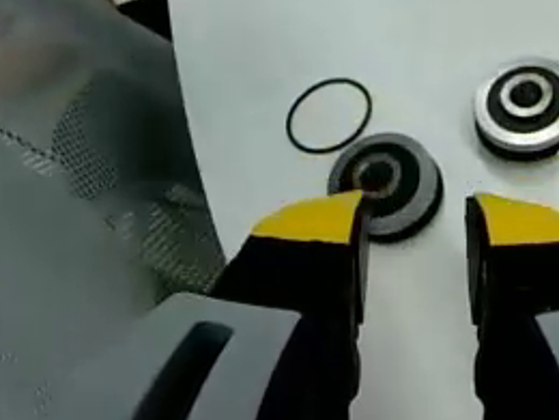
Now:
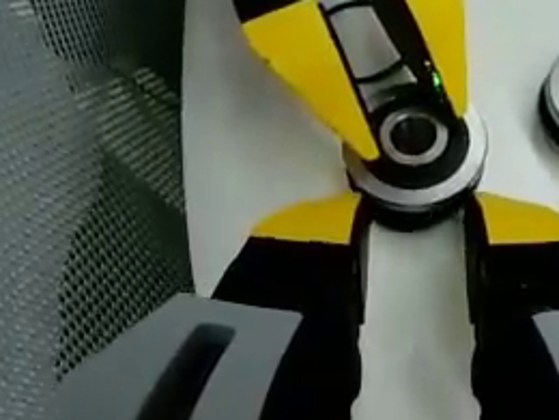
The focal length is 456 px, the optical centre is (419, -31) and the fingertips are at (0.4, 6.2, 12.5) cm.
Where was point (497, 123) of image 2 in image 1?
[445, 149]
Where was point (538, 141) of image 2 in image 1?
[483, 154]
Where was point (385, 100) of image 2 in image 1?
[352, 154]
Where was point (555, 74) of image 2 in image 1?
[479, 100]
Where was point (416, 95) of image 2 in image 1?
[374, 145]
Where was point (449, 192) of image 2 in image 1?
[417, 212]
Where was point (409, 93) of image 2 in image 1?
[368, 145]
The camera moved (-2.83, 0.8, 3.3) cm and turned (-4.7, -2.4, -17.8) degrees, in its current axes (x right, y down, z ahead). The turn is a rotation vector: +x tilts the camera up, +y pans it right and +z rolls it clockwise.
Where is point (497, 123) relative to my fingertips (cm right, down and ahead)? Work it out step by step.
Match in image 1: (445, 149)
Lens distortion: small
Corrected for the turn = (445, 149) rotated by (4.7, 2.4, 17.8) degrees = (414, 110)
Shift in x = 414 − 497 = -83 px
Pixels from centre = 414 − 419 = -5 px
Depth = (focal length × move right − pixels from centre × move ahead) ÷ shift = (456 × (-2.83) − (-5) × 3.3) ÷ (-83) = (-1290.48 − (-16.5)) ÷ (-83) = -1273.98 ÷ (-83) = 15.3 cm
Right of the camera ≈ 2.8 cm
Down from the camera ≈ 5.5 cm
Offset = (right, down, depth) − fingertips = (2.8, 5.5, 15.3) − (0.4, 6.2, 12.5) = (2.4, -0.7, 2.8) cm
Between the fingers? no
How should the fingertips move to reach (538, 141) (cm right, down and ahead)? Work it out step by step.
Match in image 1: (483, 154)
Lens distortion: too large to triangulate
Estimated depth ≈ 13.9 cm
Right of the camera ≈ 3.9 cm
Down from the camera ≈ 5.6 cm
Offset = (right, down, depth) − fingertips = (3.9, 5.6, 13.9) − (0.4, 6.2, 12.5) = (3.5, -0.6, 1.4) cm
Between the fingers? maybe
